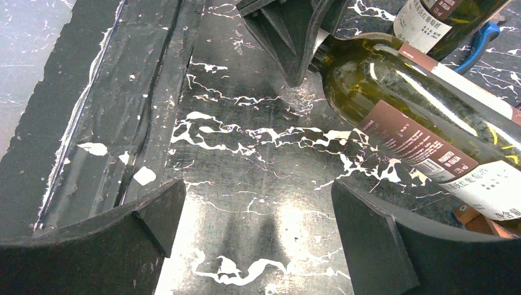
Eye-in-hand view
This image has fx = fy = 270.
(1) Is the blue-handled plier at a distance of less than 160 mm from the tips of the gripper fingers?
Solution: no
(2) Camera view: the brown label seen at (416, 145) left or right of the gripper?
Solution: right
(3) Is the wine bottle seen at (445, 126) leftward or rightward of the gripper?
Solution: right
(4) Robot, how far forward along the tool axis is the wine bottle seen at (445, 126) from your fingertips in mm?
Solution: 44
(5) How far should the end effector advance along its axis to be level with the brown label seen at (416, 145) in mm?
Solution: 44
